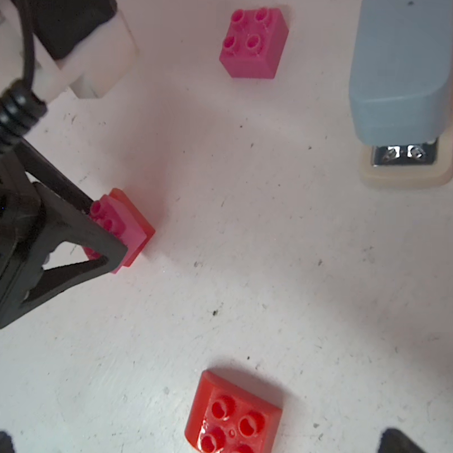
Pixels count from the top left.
Which horizontal direction does the loose pink brick at 254,42 take toward the reference brick at 142,227 in this image, right or left? left
Is the loose pink brick at 254,42 over 10 millimeters across? Reply YES or NO. YES
Does the loose pink brick at 254,42 need to move down or up in the image so that it reaches the reference brick at 142,227? down
